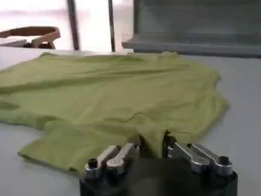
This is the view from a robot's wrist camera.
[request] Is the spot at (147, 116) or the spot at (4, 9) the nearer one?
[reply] the spot at (147, 116)
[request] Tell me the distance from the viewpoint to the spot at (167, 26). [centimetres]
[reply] approx. 146.0 cm
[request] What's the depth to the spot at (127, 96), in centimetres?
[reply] approx. 34.7 cm
